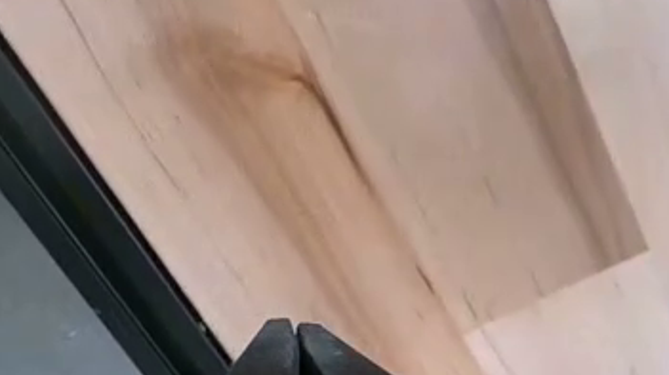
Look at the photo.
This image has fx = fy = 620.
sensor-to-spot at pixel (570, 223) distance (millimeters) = 142
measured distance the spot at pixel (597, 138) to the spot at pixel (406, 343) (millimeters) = 61
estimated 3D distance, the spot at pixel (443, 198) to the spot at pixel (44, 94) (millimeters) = 88
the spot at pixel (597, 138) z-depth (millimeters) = 136
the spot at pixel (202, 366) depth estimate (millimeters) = 147
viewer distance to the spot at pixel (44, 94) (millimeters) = 126
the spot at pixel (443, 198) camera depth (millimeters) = 138
